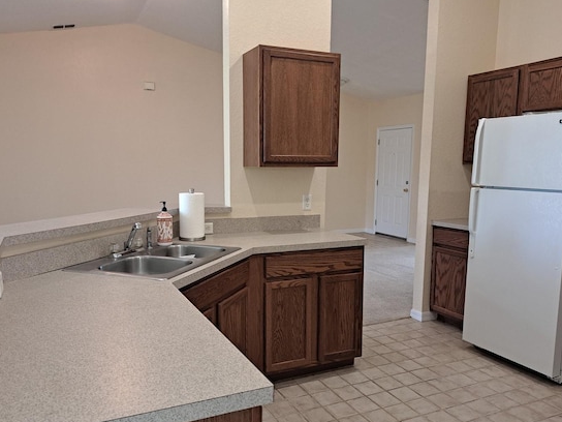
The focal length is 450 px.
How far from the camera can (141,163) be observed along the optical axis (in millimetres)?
5904

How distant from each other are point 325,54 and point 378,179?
18.4 feet

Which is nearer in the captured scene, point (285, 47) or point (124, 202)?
point (285, 47)

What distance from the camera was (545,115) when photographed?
2720mm

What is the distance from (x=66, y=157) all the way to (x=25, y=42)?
132cm

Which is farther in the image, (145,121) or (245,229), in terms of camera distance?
(145,121)

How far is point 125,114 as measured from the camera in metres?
5.77

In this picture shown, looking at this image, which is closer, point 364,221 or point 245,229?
point 245,229

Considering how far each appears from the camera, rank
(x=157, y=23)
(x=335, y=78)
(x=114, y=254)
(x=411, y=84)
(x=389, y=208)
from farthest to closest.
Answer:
(x=389, y=208)
(x=411, y=84)
(x=157, y=23)
(x=335, y=78)
(x=114, y=254)

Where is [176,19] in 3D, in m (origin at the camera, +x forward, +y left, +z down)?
(5.25, 1.20, -2.19)

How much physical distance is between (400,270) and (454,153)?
7.28 feet

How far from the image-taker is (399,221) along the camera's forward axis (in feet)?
25.8

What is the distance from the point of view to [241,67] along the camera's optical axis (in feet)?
9.83

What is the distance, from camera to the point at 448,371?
2.94m

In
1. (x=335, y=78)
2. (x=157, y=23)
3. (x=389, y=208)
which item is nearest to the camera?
(x=335, y=78)

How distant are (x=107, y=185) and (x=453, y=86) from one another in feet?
13.6

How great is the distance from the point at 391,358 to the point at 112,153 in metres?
4.24

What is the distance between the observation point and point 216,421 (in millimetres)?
968

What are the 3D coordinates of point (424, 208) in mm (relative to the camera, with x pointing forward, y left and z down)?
(3835, -1206, -21)

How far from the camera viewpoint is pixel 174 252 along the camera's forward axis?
2.53 m

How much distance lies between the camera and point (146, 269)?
2.34m

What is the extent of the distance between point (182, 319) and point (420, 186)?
2952 mm

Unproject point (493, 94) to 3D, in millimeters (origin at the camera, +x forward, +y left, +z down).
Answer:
(3630, -1683, -920)
